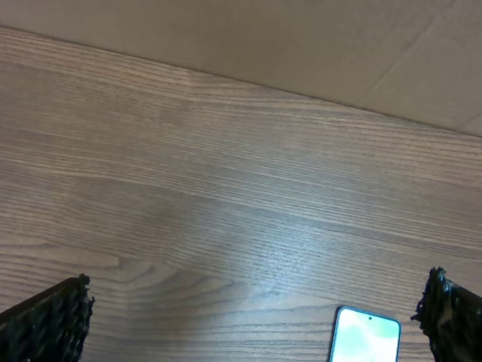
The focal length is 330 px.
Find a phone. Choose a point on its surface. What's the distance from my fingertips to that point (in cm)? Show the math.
Where the fingertips would meet: at (242, 297), depth: about 9.5 cm
Phone: at (367, 332), depth: about 37.2 cm
Ahead = object depth - fingertip depth = 37.2 - 9.5 = 27.7 cm
Right of the fingertips: about 14.0 cm
Down from the fingertips: about 13.9 cm
Distance = sqrt(ahead^2 + right^2 + down^2) = sqrt(27.7^2 + 14.0^2 + 13.9^2) = 34.0 cm
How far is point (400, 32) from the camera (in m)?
0.316
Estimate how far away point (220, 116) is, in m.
0.426
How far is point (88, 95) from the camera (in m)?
0.416
